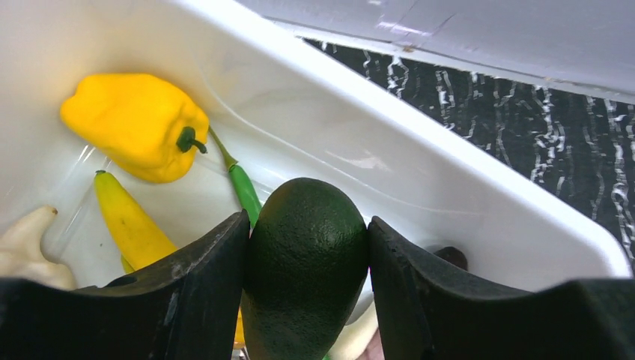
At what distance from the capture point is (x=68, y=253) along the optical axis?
247 millimetres

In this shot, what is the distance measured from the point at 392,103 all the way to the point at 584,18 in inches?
11.69

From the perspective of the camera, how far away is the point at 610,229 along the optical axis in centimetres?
42.1

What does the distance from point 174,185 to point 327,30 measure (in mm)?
223

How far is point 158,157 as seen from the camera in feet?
0.722

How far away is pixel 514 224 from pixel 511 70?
25.9cm

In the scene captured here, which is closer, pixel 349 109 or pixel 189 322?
pixel 189 322

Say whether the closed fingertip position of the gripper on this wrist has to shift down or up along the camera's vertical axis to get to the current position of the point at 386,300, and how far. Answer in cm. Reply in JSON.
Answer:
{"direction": "down", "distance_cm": 2.0}

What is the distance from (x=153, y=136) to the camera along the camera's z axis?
21.4cm

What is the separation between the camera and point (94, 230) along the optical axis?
0.254 metres

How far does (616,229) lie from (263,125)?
19.07 inches

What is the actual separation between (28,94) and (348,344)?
287 mm

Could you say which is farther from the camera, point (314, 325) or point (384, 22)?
point (384, 22)

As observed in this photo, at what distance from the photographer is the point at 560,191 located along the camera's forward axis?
404mm

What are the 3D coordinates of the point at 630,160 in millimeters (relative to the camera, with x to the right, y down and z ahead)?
(446, -32, 447)

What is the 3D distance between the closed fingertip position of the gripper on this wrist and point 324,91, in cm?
7.6

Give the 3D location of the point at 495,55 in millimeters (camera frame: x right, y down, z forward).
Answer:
(222, -154, 388)

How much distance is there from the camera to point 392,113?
0.587ft

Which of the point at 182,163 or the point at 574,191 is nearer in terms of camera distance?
the point at 182,163

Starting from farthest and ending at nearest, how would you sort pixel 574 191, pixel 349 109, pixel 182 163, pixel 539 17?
pixel 574 191 > pixel 539 17 > pixel 182 163 > pixel 349 109

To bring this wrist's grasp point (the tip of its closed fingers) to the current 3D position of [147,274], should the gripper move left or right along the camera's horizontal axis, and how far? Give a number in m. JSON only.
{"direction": "left", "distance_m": 0.040}

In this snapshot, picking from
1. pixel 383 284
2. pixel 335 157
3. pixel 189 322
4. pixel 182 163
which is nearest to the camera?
pixel 189 322

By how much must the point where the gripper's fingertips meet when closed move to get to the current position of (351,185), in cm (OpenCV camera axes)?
(3.9, -1.6, 15.1)

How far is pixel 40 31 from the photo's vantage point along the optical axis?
0.173m

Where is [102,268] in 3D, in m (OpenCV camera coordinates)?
(-0.164, 0.067, 0.252)

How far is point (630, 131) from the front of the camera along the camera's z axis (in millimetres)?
453

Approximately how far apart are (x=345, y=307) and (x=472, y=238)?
8.30 inches
